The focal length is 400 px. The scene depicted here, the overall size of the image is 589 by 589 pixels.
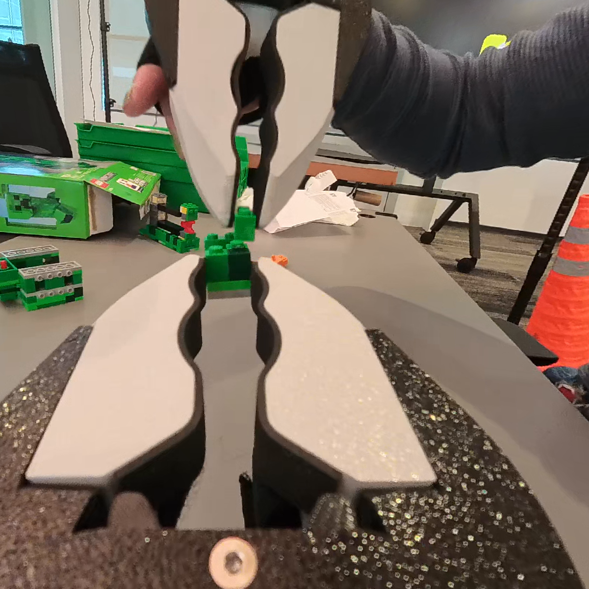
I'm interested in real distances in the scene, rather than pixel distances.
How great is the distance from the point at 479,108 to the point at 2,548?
39.9 cm

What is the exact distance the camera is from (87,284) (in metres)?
0.365

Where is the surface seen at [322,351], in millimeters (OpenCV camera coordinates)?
(5, 13, 90)

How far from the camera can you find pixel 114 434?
0.065 m

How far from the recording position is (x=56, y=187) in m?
0.438

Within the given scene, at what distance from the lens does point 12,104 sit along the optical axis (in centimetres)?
119.7

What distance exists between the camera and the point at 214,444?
216mm

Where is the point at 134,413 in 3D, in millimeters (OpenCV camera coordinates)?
(-31, 22, 70)

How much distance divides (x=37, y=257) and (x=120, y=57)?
15.028 feet

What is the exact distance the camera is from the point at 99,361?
7.9 cm

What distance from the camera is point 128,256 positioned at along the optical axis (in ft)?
1.474

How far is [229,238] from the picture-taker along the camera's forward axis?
5.78 inches

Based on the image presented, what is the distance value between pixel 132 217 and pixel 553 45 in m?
0.534

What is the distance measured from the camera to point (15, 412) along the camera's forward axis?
6.5cm

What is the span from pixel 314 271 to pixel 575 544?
34.6cm

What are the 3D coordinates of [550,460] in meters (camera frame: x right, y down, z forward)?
(0.146, 0.099, 0.267)
